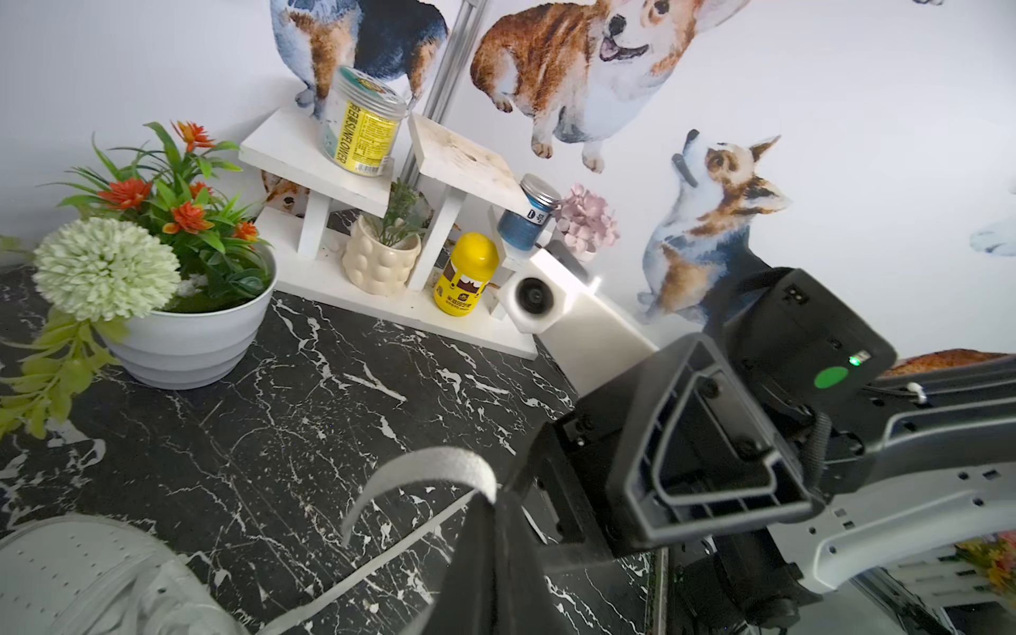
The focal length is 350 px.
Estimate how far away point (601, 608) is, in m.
0.391
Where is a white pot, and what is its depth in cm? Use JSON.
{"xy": [375, 265], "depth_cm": 49.4}
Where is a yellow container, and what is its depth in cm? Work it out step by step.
Position in the image: (471, 268)
Endpoints: (445, 312), (487, 237)
Span in pixels = sqrt((487 - 445)**2 + (312 - 237)**2) = 86 px
Actual span ~ 13.1 cm
Distance from the camera = focal length * actual span / span in pixels = 350 * 13.1 / 86 = 53.3 cm
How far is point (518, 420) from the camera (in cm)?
52.3
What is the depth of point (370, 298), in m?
0.522
